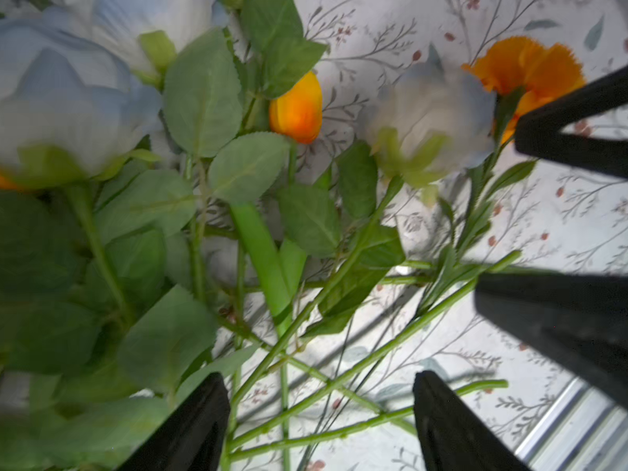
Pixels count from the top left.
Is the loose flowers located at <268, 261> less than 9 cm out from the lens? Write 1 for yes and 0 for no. 0
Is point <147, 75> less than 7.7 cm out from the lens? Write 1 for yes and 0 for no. 0
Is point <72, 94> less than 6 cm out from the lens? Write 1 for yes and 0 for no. 0
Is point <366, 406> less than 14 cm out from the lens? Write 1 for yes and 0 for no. 0
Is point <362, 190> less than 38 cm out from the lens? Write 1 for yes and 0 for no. 1
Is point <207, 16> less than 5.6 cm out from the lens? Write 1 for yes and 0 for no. 0
